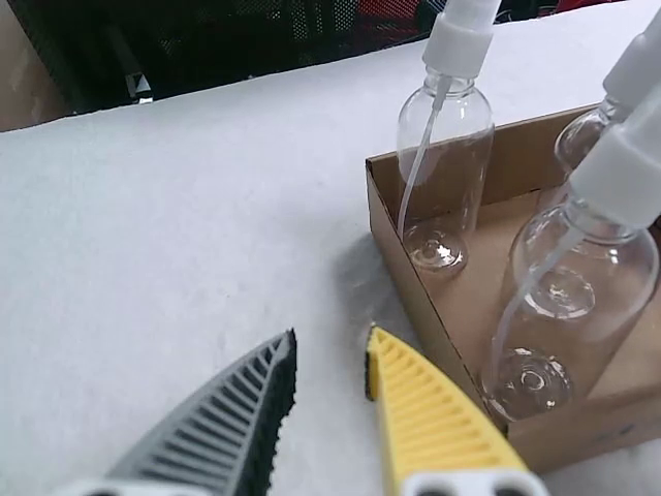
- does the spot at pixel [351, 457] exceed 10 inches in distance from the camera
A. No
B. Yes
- A.
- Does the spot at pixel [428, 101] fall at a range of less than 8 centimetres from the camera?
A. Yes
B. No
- B.
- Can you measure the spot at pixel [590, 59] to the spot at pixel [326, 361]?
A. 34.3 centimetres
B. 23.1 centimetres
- A.
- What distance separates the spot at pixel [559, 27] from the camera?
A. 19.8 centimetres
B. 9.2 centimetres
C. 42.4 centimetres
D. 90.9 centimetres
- C.
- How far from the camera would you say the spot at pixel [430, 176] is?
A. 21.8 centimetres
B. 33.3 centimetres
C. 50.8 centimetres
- A.
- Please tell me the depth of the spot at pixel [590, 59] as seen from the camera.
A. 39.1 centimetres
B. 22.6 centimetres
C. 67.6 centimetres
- A.
